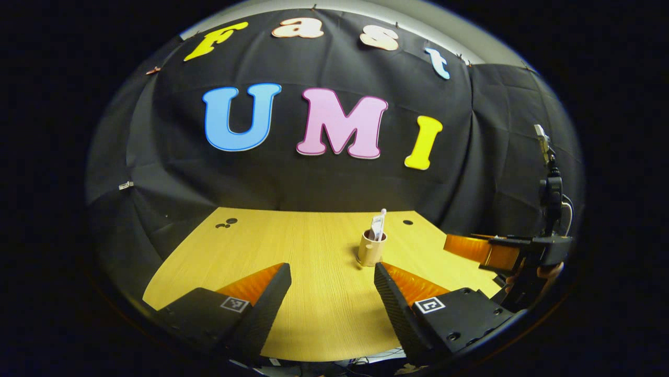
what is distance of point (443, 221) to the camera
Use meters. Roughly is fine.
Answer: Looks like 0.91 m.
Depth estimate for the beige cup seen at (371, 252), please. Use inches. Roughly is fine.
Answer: About 18 in.
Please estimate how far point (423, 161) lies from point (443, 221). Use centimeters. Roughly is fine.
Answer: That's roughly 49 cm.
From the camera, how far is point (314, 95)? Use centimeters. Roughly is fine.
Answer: I'd say 54 cm.
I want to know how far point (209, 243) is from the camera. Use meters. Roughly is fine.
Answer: Looks like 0.46 m.
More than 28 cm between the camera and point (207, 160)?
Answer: Yes
